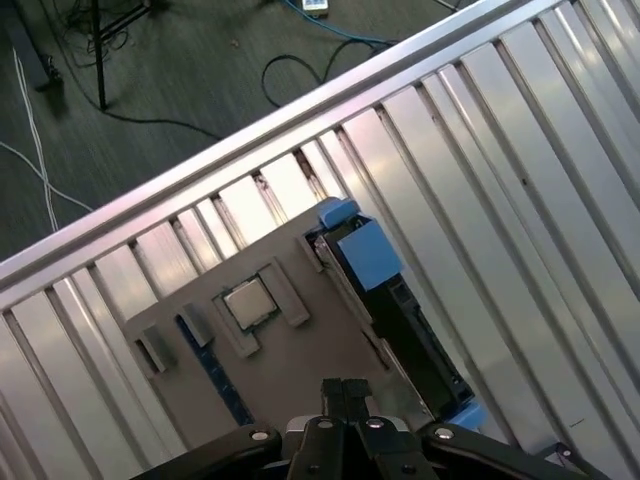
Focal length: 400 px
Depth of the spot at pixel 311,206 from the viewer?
About 33.7 centimetres
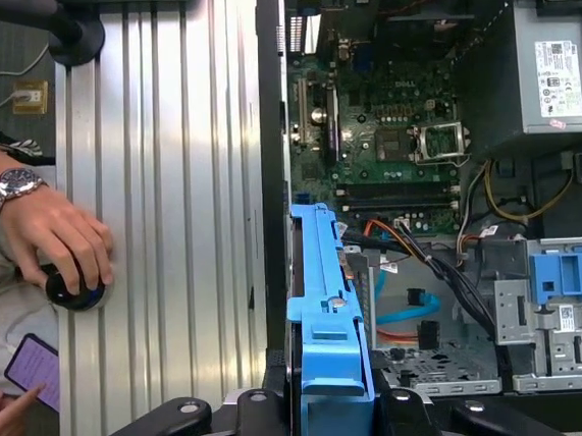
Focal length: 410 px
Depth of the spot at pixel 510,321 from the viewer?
About 37.6 centimetres
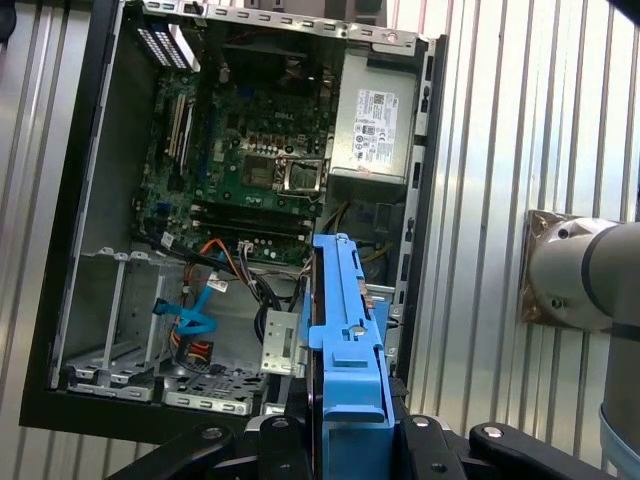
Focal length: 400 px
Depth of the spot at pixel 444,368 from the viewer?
About 55.0 centimetres
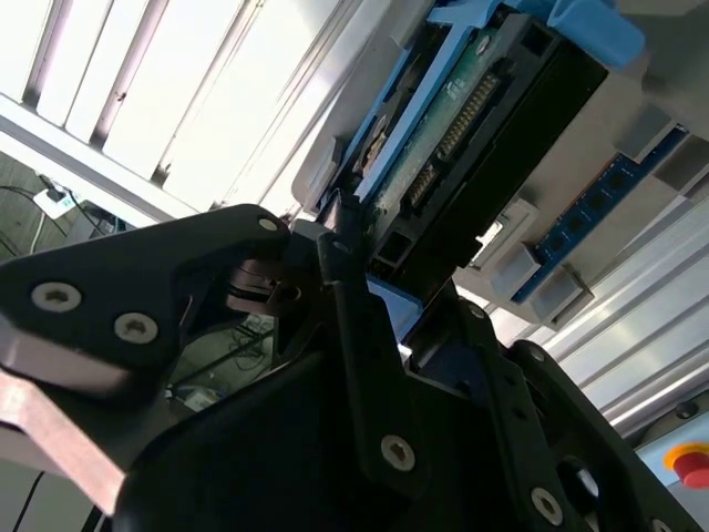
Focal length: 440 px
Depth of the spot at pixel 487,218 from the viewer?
About 11.2 centimetres
